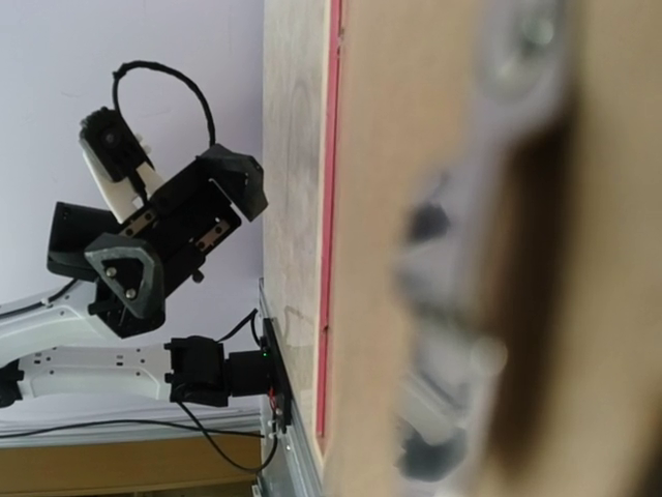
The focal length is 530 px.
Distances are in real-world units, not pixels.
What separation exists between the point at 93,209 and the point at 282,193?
0.22 m

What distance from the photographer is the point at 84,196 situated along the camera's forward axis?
798 millimetres

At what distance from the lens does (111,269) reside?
35.7cm

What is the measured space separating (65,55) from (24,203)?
0.25 m

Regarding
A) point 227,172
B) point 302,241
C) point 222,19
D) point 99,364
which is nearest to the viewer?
point 227,172

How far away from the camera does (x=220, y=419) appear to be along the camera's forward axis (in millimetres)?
995

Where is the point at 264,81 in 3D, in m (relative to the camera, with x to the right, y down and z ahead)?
(-0.085, -0.232, 0.709)

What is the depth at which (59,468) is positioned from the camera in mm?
1712

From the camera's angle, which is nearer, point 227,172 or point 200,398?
point 227,172

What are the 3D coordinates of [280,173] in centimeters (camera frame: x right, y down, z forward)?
(-5.3, -8.9, 61.5)

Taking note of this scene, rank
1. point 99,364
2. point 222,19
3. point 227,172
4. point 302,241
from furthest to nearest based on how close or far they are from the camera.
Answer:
point 222,19, point 99,364, point 302,241, point 227,172

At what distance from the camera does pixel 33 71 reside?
69.7 centimetres

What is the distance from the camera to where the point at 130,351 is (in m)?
0.65

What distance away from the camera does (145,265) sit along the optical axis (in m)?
0.33

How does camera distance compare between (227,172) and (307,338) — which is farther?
(307,338)

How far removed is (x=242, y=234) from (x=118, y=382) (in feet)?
1.08

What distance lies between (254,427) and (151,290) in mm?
731

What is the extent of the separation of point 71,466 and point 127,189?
1.74 meters

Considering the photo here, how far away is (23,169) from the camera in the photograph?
754 mm

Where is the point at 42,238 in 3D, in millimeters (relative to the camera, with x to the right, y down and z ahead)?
(-468, -17, 810)

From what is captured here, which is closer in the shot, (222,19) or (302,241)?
(302,241)

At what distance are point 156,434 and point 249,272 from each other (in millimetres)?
375

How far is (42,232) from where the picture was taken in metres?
0.81
